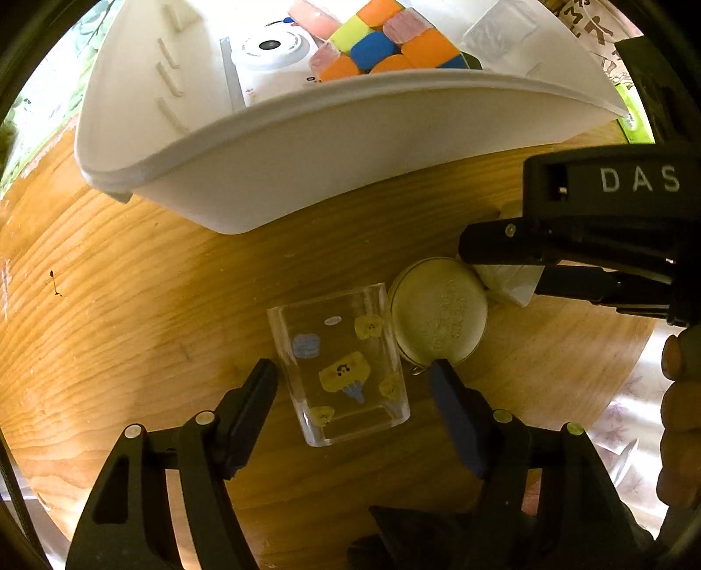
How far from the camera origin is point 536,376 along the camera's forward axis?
14.5 cm

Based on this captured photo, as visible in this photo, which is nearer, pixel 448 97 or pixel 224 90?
pixel 448 97

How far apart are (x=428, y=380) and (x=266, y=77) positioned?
0.201m

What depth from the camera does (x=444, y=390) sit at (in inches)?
3.83

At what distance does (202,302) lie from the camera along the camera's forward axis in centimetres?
11.5

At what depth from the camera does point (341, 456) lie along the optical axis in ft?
0.402

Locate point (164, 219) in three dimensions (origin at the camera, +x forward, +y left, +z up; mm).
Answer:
(112, 97, 39)

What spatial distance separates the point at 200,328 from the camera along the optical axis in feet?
0.375

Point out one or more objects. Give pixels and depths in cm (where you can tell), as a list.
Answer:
- white bin (306, 162): 7.5 cm
- round cream tin (437, 311): 11.7 cm
- wooden table (131, 329): 10.7 cm
- clear plastic box (342, 363)
- puzzle cube (385, 44)

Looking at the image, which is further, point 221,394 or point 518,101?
point 221,394

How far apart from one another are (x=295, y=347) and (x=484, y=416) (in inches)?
3.25

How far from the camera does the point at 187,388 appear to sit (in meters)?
0.112

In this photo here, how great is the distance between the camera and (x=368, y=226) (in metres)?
0.128

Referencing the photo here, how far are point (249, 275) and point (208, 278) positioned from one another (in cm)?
2.1

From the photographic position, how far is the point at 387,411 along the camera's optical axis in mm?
120

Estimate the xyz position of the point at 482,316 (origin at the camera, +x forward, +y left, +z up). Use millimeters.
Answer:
(119, -64, -11)

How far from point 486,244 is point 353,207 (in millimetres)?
67

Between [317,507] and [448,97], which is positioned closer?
[448,97]
